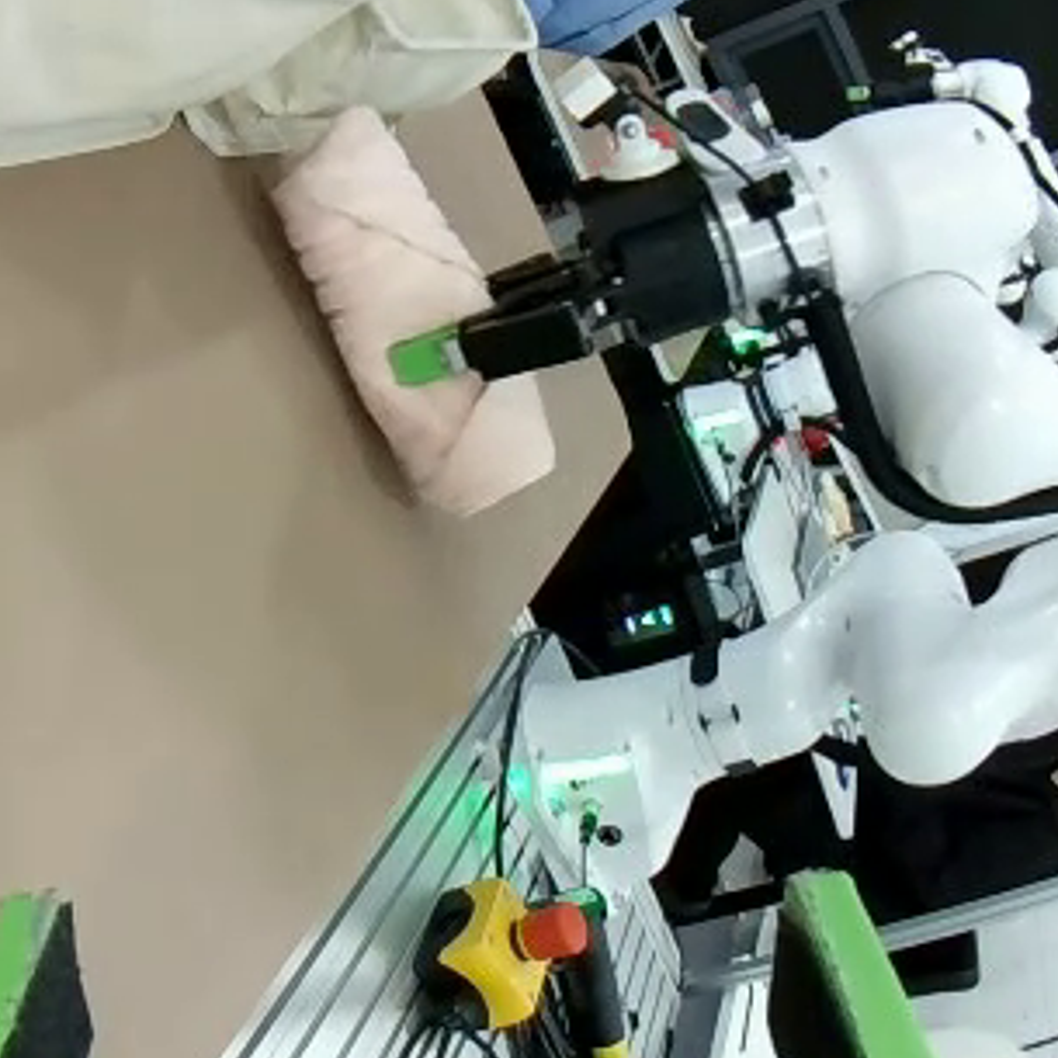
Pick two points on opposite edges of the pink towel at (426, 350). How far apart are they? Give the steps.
Real span ≈ 20.8 cm
Opposite edges: (324, 138), (499, 500)
Span in pixels = √((499 - 324)² + (500 - 138)²) = 402 px
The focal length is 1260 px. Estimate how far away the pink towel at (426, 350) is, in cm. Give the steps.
Distance = focal length × real span / span in pixels = 1260 × 20.8 / 402 = 65.2 cm
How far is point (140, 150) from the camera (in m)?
0.554
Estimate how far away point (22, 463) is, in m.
0.421
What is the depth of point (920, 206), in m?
0.584
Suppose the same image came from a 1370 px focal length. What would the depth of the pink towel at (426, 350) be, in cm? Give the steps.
Distance = focal length × real span / span in pixels = 1370 × 20.8 / 402 = 70.9 cm
